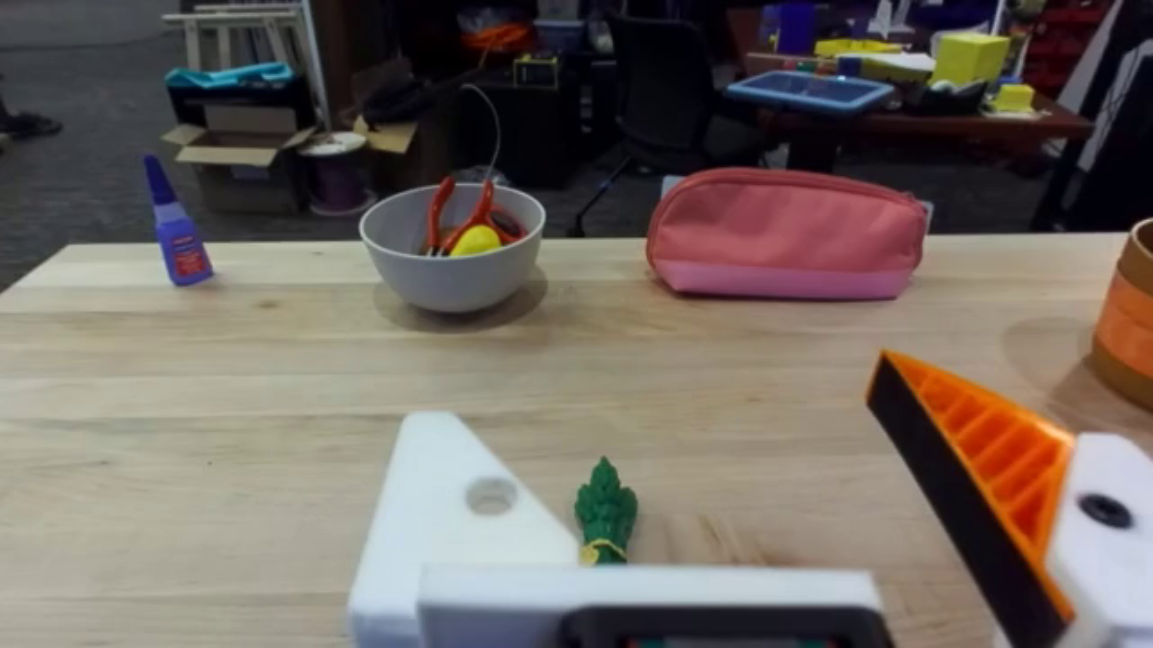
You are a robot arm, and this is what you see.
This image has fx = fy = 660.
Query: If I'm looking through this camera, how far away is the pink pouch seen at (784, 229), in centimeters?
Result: 56 centimeters
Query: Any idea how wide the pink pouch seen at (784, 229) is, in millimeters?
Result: 108 millimeters
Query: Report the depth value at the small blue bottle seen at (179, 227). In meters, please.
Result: 0.60 meters
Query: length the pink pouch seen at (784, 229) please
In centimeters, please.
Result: 23 centimeters
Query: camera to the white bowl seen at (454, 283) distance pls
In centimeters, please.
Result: 51 centimeters
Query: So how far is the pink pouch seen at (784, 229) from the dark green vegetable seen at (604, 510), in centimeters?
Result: 32 centimeters
